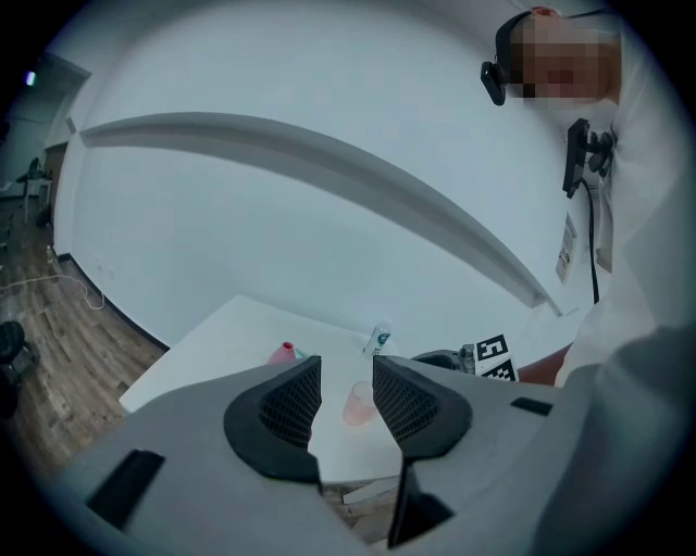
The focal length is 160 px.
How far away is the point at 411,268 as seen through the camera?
776 mm

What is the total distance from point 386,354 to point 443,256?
56.2 cm

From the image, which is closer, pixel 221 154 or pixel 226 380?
pixel 226 380

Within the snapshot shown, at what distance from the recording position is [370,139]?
0.489 m

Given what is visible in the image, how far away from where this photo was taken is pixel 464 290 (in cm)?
84.6

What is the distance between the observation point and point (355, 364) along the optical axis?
55.2 cm

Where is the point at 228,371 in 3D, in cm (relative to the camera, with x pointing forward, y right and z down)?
(31.5, -30.6, 23.6)

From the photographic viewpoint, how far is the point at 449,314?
2.846 ft

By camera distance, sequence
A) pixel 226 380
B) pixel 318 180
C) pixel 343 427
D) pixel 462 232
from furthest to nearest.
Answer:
pixel 462 232 > pixel 318 180 > pixel 343 427 > pixel 226 380

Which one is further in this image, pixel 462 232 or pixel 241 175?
pixel 462 232

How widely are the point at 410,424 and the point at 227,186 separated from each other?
0.938 metres

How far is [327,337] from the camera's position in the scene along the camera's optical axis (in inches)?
25.75

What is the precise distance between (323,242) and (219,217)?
20.34 inches

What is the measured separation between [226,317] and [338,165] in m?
0.756

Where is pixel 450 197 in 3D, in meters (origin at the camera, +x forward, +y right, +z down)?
(0.570, 0.400, -0.327)

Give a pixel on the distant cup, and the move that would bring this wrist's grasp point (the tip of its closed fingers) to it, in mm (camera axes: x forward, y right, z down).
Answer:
(358,403), offset (210, 5, 236)

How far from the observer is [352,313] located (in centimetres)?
79.0

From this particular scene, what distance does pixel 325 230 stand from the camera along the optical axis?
2.269 feet
